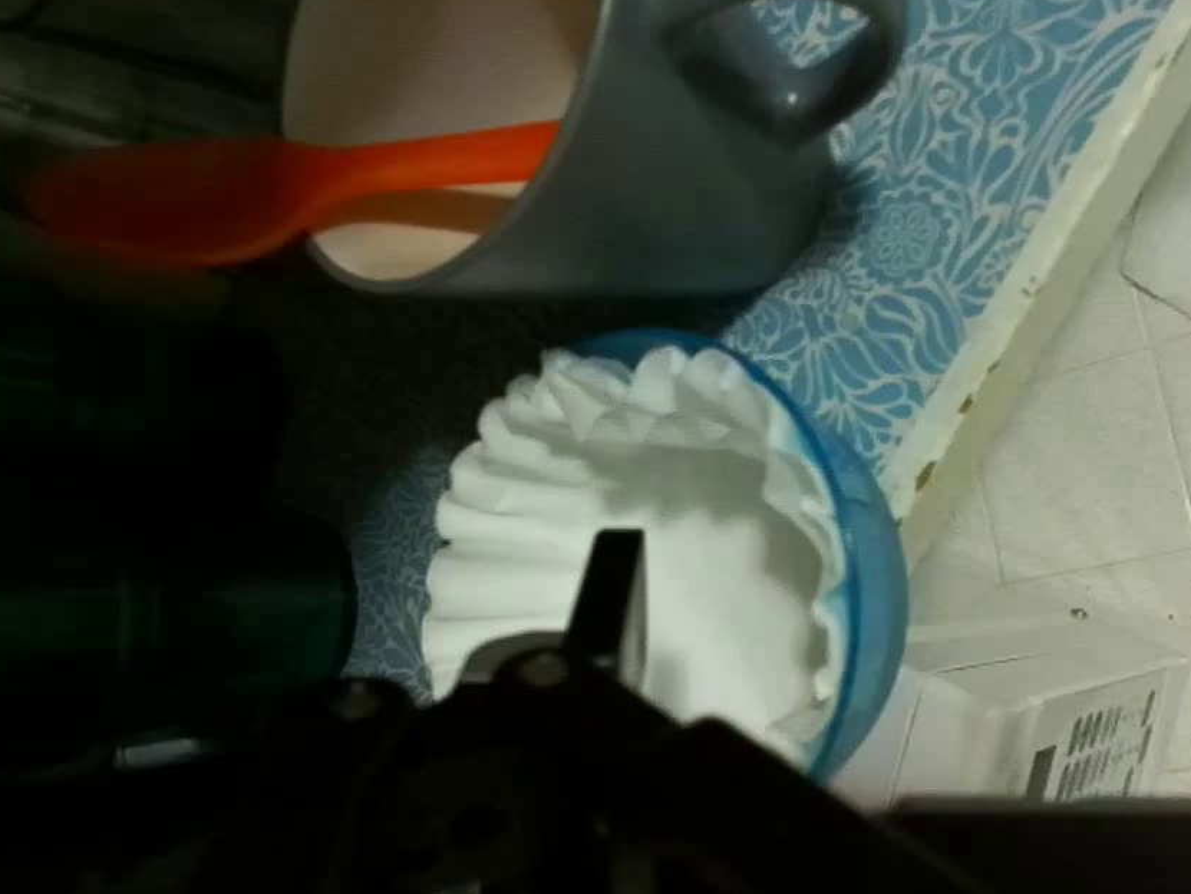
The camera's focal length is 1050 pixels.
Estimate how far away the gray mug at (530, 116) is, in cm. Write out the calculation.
Real size ≈ 12.4 cm
Endpoints: (284, 116), (847, 116)
Apparent size = 847 - 284 = 563 px
Distance = focal length · real size / apparent size = 1050 · 12.4 / 563 = 23.1 cm
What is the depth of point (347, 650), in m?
0.361
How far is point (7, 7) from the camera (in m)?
0.232
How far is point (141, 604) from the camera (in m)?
0.306
